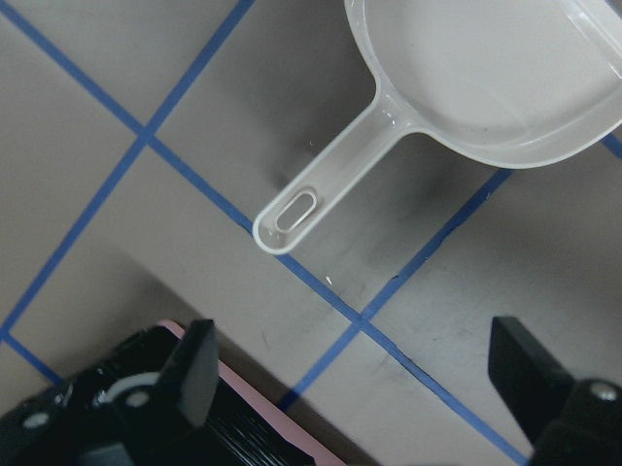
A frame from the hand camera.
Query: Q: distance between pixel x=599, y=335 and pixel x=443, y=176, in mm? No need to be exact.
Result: 186 millimeters
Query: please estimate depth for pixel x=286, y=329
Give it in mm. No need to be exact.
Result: 392 millimeters
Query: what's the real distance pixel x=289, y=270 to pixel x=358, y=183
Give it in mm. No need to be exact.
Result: 94 millimeters
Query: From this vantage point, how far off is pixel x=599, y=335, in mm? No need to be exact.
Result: 372 millimeters
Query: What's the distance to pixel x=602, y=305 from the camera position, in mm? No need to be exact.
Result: 368 millimeters
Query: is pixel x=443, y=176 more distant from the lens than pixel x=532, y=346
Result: yep
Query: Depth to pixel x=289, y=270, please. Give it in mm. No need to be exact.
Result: 384 millimeters
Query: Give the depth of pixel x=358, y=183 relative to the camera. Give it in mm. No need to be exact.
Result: 370 millimeters
